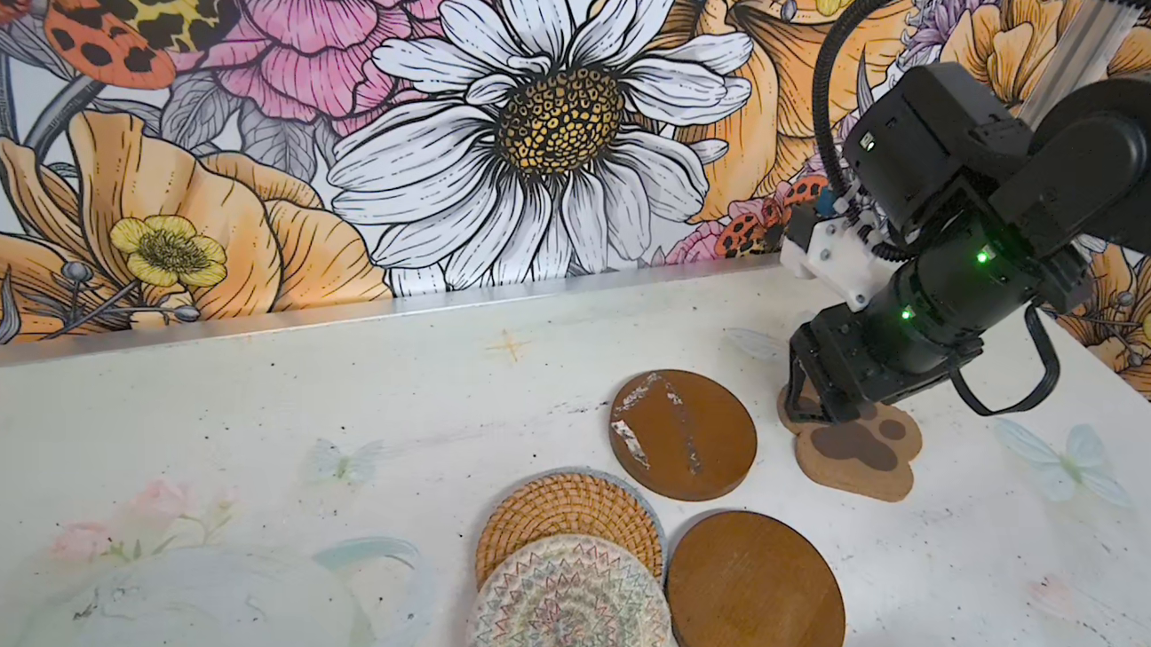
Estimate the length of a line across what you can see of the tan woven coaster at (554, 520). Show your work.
Real size ≈ 10.3 cm
Edge pixels: (483, 531), (653, 521)
Size in the image = √((653 - 483)² + (531 - 521)²) = 170 px
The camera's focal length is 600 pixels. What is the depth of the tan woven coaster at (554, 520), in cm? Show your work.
Depth = focal length · real size / size in the image = 600 · 10.3 / 170 = 36.4 cm
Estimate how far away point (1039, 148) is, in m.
0.268
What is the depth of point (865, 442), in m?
0.469
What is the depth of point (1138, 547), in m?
0.459
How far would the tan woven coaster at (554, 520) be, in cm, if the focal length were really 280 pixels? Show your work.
Depth = focal length · real size / size in the image = 280 · 10.3 / 170 = 17.0 cm
